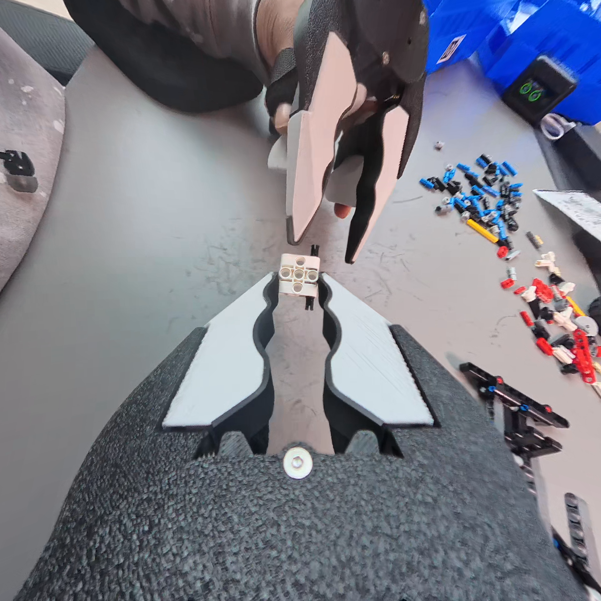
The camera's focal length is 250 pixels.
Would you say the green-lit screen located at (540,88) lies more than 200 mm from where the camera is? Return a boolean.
true

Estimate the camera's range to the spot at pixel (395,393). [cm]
7.0 cm

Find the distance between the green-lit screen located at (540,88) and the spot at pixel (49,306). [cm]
65.7 cm

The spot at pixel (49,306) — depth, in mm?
146 mm

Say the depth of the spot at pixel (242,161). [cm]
22.3 cm

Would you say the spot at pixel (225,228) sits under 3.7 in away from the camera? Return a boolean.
false

